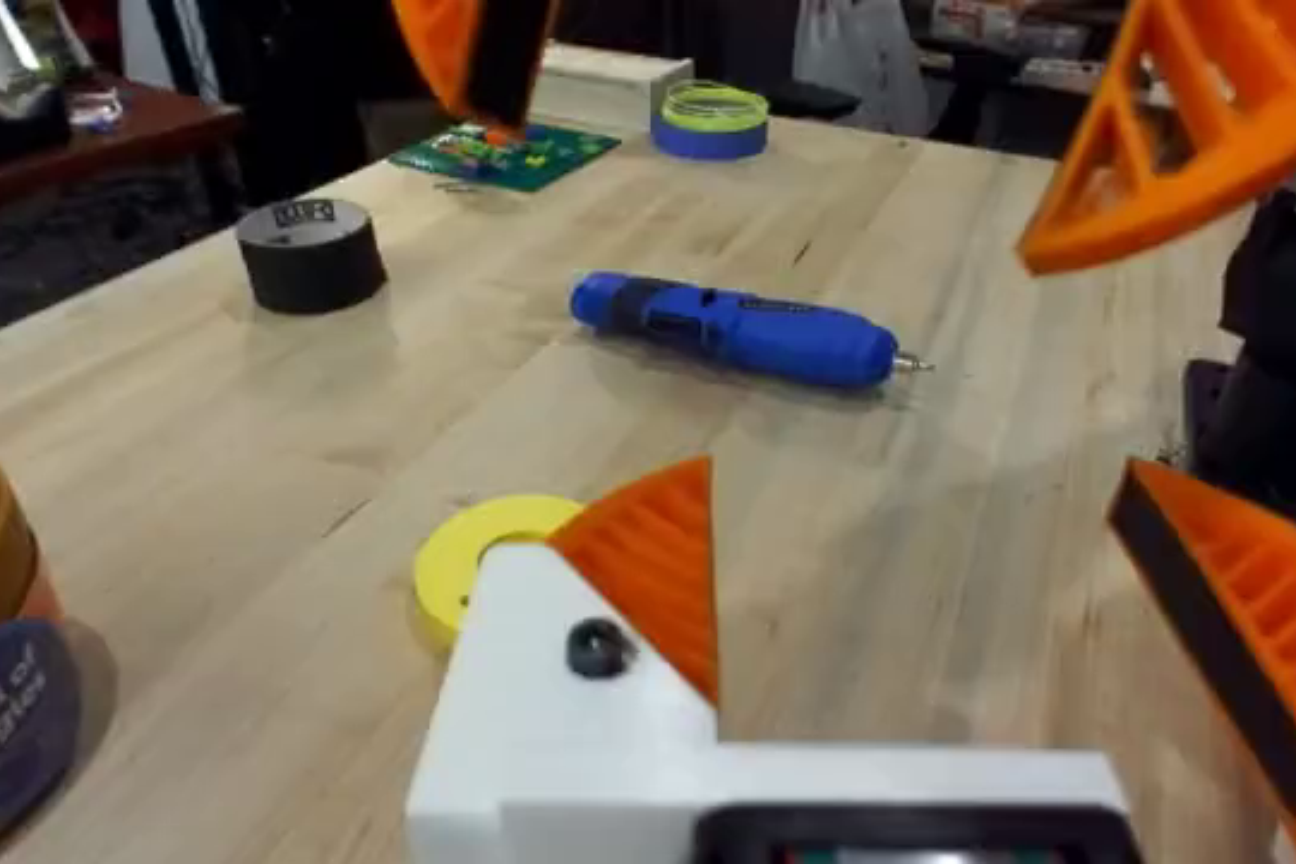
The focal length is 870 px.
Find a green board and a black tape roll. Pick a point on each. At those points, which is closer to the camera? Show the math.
Green board: pixel (517, 166), depth ≈ 82.8 cm
Black tape roll: pixel (303, 238), depth ≈ 58.7 cm
Comparison: 58.7 < 82.8
Answer: black tape roll
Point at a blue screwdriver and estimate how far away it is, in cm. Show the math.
Position in the image: (805, 344)
Edges: (573, 302), (932, 365)
Span in the image = √((932 − 573)² + (365 − 302)²) = 364 px
True span ≈ 23.3 cm
Distance from the camera = focal length × true span ÷ span in the image = 870 × 23.3 ÷ 364 = 55.7 cm
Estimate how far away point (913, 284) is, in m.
0.655
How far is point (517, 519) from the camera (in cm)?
40.5
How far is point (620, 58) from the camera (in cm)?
98.3
